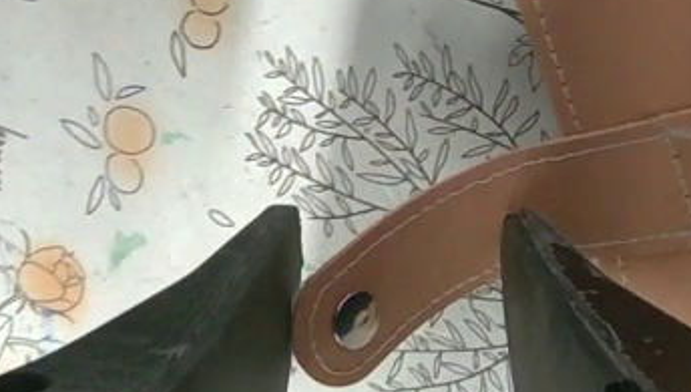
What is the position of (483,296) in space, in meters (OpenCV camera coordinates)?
(0.027, 0.020, 0.172)

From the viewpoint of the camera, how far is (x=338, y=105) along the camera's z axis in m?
0.173

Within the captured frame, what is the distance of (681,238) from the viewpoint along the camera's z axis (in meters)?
0.137

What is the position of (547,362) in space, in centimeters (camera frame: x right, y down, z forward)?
(2.3, 1.9, 10.1)

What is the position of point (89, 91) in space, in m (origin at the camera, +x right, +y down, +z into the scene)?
(-0.056, -0.023, 0.194)

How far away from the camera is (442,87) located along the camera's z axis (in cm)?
16.5

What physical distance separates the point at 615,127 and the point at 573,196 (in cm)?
1.3

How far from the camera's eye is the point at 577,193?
0.140 m

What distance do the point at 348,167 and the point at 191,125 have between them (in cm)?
3.6

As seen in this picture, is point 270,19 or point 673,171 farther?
point 270,19

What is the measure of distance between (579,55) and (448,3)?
0.103ft

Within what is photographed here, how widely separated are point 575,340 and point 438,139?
3.28 inches

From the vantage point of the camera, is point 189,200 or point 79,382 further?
point 189,200

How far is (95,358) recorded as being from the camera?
3.38 inches

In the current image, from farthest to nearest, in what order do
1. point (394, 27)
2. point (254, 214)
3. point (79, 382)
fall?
point (254, 214) → point (394, 27) → point (79, 382)

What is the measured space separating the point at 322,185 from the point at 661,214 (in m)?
0.070

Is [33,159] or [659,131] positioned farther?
[33,159]

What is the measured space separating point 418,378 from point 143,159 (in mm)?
76

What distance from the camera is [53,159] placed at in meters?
0.203

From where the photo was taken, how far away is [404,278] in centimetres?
14.4

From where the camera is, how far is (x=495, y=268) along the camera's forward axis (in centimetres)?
15.0

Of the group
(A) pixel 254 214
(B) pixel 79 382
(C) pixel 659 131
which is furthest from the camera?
(A) pixel 254 214

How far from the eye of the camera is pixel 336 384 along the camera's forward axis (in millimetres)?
145
